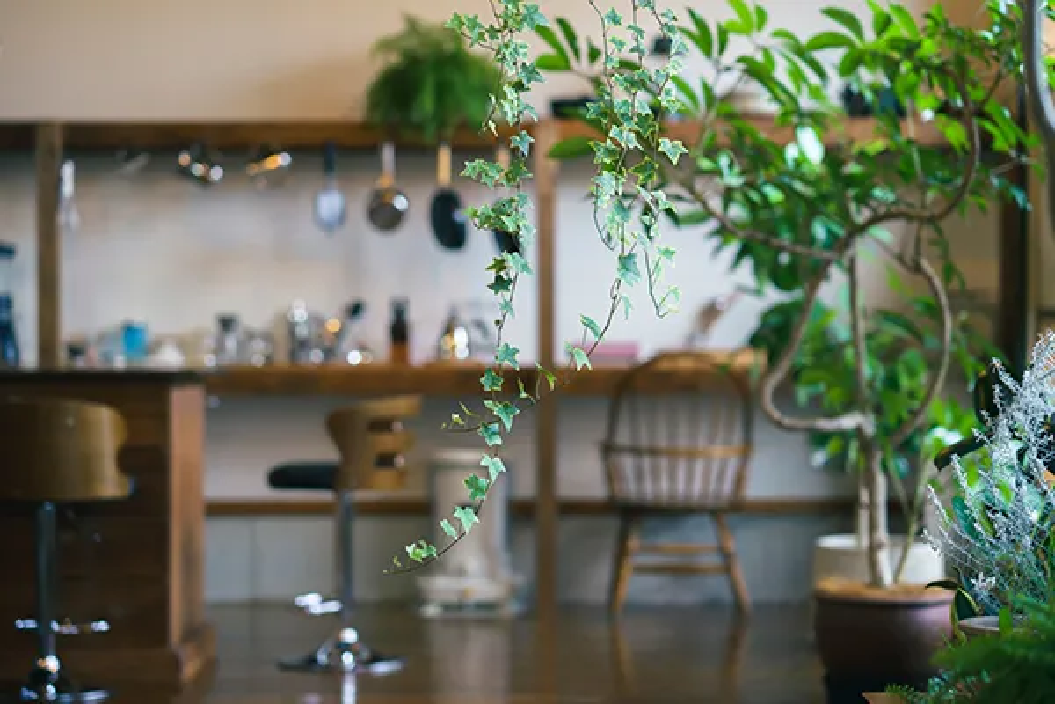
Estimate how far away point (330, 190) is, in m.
7.00
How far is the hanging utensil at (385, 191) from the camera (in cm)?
694.1
